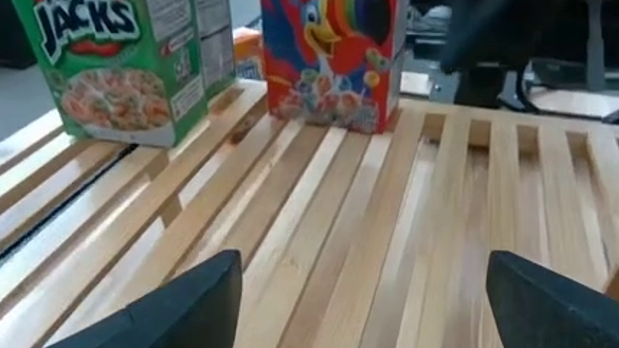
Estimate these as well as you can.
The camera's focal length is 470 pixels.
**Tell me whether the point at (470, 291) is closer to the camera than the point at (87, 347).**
No

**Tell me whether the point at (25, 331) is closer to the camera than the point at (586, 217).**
Yes

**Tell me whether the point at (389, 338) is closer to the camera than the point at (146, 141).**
Yes

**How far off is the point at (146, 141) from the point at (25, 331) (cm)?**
I'd say 12.1 cm.

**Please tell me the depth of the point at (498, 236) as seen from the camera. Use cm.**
Close to 20.3 cm.

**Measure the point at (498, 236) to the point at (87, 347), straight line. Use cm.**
Close to 18.2 cm.

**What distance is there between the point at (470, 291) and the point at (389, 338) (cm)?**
Just about 4.0 cm.

